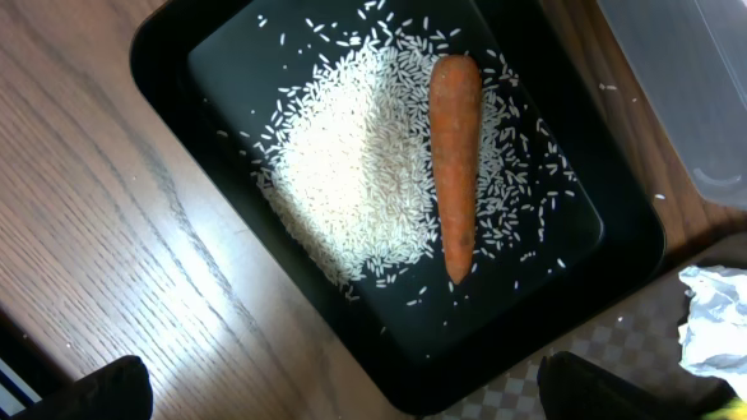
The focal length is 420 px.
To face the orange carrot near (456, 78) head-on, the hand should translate 6.0 cm to the right and 4.8 cm up.
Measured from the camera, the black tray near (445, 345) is 28.4 cm away.
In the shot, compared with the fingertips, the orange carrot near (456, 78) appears higher.
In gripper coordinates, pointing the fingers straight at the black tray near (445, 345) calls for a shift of 7.1 cm to the right and 12.3 cm down.
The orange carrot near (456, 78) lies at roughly 21.6 cm from the camera.
